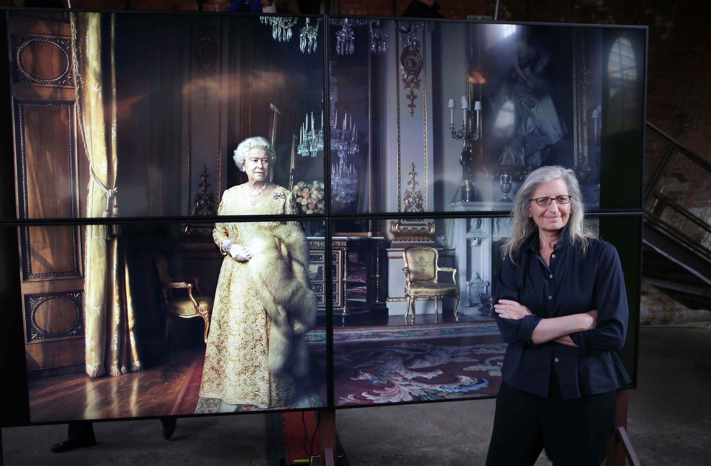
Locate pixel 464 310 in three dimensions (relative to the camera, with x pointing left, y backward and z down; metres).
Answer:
(-0.54, -2.42, 0.38)

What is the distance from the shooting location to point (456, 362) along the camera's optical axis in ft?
8.00

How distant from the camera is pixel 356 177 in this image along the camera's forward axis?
7.54 feet

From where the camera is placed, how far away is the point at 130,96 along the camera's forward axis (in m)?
2.17

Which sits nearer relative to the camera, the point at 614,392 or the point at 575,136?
the point at 614,392

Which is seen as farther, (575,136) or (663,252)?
(663,252)

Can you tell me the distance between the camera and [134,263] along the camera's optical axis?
222 cm

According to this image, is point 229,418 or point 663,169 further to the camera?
point 663,169

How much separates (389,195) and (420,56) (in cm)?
67

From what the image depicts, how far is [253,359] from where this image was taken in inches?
90.6

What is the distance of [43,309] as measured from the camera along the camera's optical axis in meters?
2.21

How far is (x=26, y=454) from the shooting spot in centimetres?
307

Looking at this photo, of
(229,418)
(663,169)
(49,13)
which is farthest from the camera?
(663,169)

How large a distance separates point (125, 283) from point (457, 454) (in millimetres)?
2180

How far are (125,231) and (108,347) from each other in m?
0.54

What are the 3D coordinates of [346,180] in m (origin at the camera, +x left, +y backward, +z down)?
(0.04, -2.29, -0.24)

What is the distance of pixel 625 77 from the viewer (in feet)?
8.21

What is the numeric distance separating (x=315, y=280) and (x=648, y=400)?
10.1 ft

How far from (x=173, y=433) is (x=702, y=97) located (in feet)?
21.8

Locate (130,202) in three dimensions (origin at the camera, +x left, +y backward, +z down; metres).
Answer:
(1.00, -2.19, -0.14)

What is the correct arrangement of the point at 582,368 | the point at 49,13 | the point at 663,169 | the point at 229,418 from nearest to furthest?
1. the point at 582,368
2. the point at 49,13
3. the point at 229,418
4. the point at 663,169

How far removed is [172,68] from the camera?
2180 millimetres

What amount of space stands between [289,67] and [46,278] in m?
1.44
